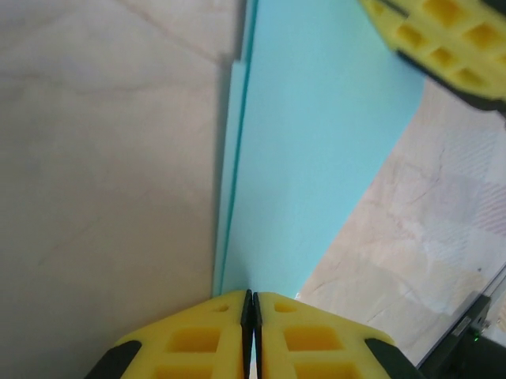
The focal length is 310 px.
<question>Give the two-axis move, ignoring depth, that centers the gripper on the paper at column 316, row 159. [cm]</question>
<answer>2.1 centimetres right / 3.8 centimetres up</answer>
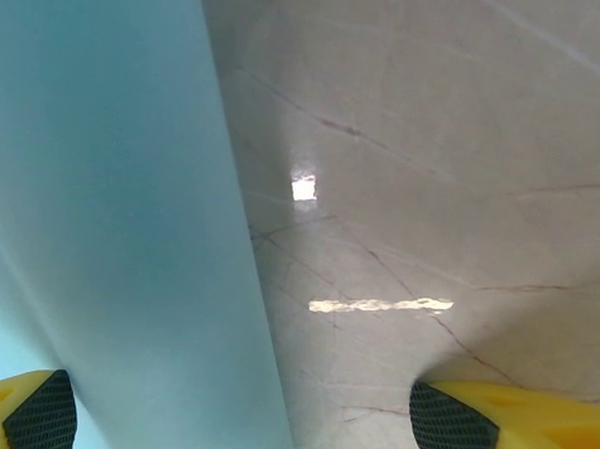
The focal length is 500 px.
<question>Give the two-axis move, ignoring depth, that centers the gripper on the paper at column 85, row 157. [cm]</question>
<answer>2.3 centimetres left / 4.9 centimetres up</answer>
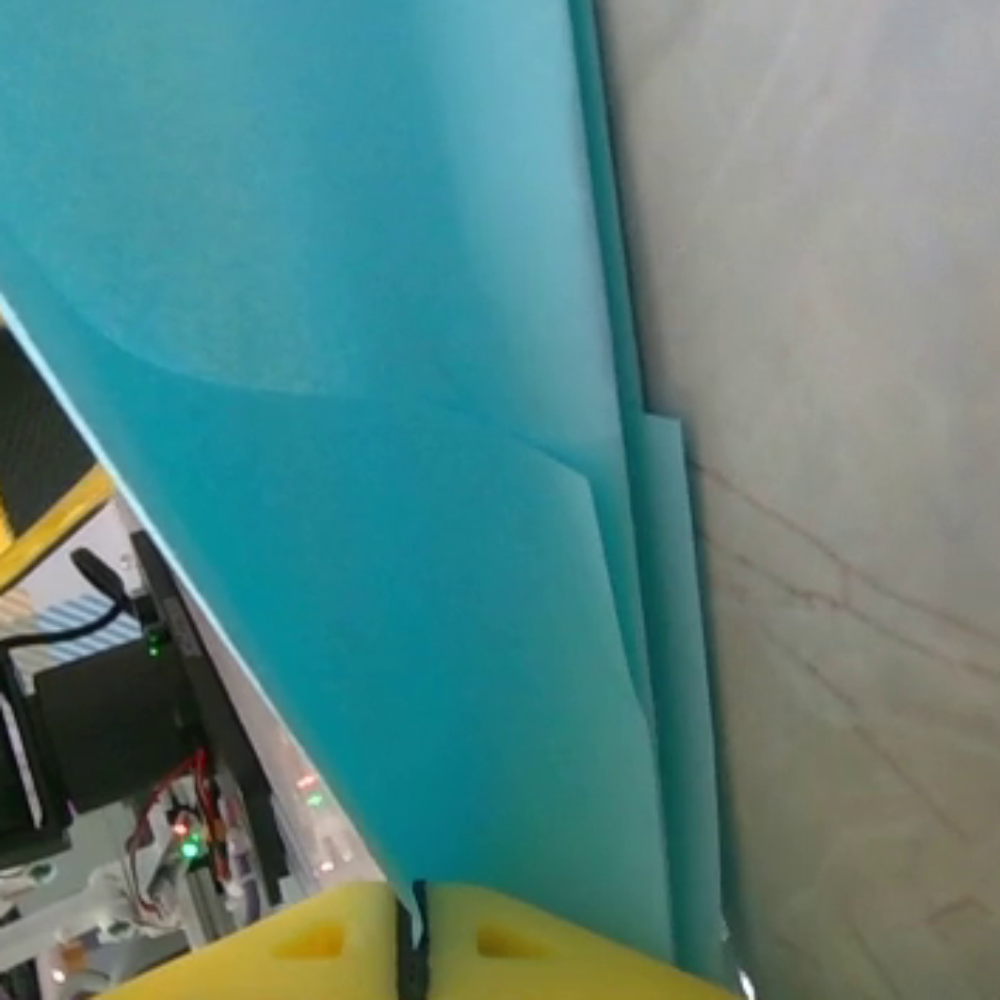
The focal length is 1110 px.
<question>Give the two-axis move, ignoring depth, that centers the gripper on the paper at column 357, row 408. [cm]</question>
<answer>0.4 centimetres left / 4.7 centimetres up</answer>
